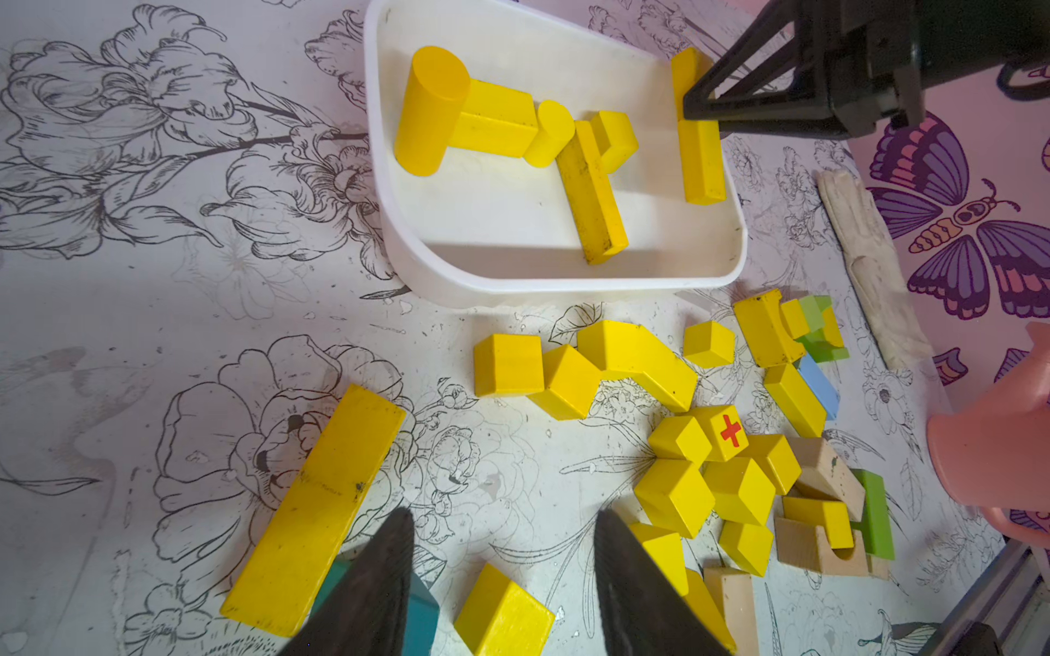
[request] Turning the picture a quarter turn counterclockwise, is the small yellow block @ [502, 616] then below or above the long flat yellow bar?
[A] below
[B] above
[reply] [B] above
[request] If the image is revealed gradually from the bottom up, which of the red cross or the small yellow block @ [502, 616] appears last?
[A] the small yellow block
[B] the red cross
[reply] [B] the red cross
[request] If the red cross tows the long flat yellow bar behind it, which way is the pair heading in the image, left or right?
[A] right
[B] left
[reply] [A] right
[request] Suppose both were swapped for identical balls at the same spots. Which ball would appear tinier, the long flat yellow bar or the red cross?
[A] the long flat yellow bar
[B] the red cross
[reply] [B] the red cross
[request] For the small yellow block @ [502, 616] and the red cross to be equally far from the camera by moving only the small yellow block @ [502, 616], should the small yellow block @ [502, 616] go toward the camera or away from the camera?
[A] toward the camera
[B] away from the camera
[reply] [B] away from the camera
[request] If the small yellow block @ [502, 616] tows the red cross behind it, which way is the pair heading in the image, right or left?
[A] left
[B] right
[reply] [A] left
